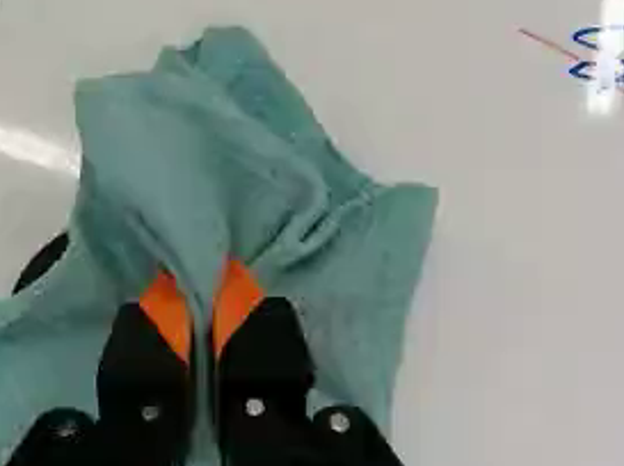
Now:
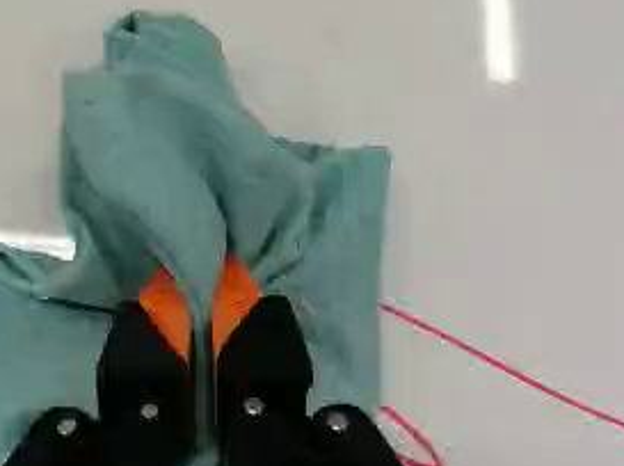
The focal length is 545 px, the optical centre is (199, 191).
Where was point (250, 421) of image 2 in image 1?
on the gripper
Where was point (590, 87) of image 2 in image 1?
out of view
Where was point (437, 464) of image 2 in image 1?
out of view
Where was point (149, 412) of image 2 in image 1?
on the gripper
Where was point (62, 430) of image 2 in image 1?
on the gripper
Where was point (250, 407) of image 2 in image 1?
on the gripper
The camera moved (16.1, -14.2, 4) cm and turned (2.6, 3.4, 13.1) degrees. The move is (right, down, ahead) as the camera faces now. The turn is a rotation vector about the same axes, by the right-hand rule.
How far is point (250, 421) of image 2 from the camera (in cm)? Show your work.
Same point in image 1: it moves with the camera, so can't triangulate
Depth ≈ 12.4 cm
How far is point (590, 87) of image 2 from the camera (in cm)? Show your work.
Same point in image 1: out of view, so can't triangulate
Depth ≈ 23.5 cm
